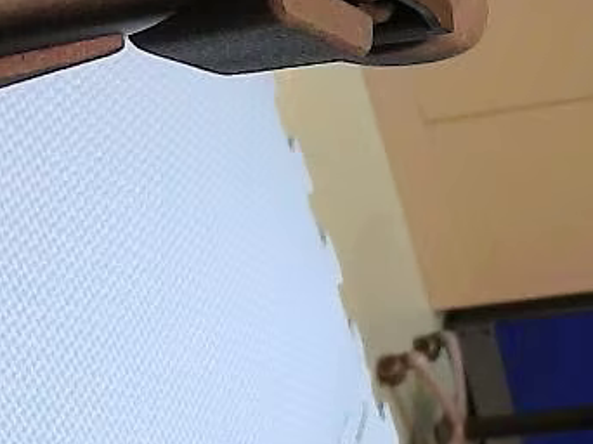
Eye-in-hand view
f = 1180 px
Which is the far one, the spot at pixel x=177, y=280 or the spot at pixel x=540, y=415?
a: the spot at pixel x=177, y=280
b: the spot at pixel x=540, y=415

b: the spot at pixel x=540, y=415

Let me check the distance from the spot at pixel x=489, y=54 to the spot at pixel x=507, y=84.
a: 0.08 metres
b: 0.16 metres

a: 0.08 metres

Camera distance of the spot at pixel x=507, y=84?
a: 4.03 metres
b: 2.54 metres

b: 2.54 metres

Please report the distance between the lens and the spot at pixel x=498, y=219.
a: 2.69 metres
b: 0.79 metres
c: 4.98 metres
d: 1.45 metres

a: 2.69 metres

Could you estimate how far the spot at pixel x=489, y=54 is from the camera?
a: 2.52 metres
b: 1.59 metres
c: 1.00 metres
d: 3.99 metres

a: 2.52 metres

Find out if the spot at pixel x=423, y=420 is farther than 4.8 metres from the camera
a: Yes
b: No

b: No

